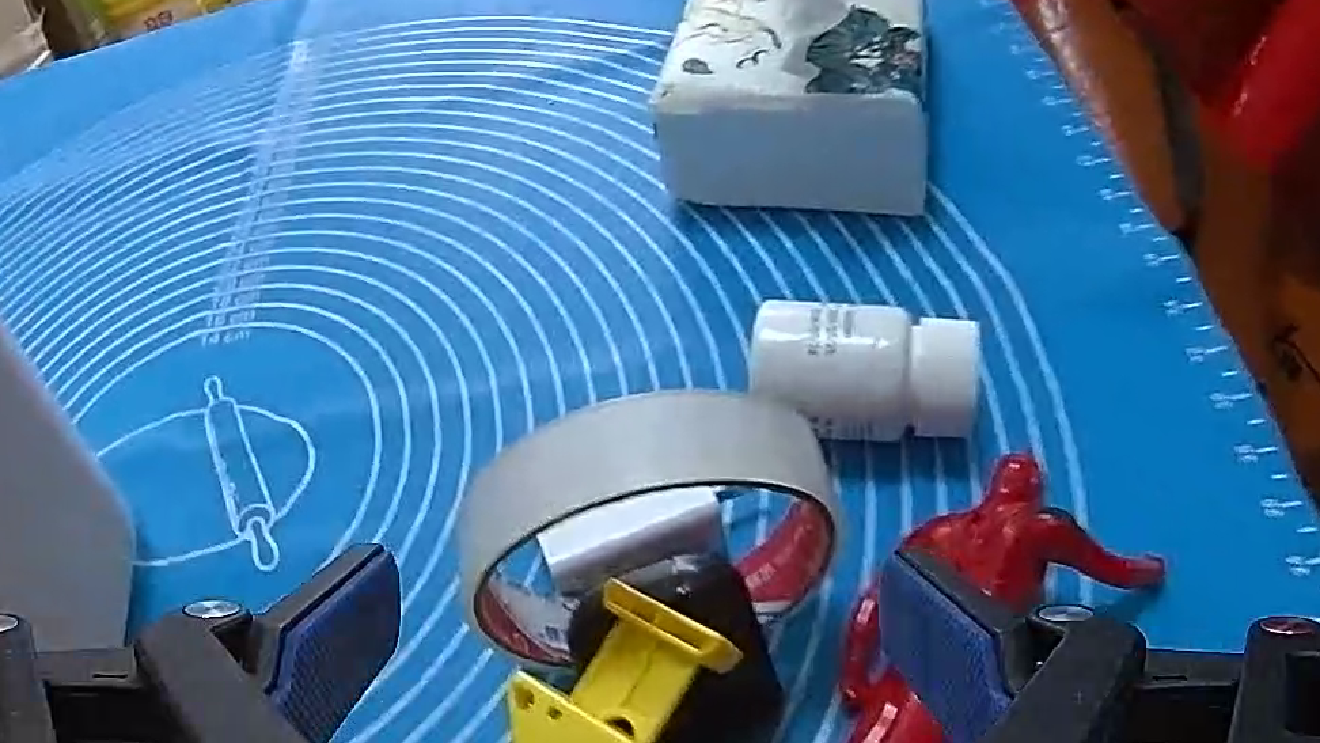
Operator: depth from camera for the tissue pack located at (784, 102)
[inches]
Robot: The depth is 12.6in.
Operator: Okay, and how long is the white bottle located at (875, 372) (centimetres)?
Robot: Roughly 6.1cm.
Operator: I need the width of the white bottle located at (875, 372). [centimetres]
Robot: Around 3.6cm, I'd say.
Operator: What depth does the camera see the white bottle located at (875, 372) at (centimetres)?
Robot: Approximately 26.4cm.
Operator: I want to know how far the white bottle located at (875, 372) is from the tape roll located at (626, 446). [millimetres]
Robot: Straight line: 96mm.
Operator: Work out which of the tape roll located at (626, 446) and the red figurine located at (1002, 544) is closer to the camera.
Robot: The tape roll is in front.
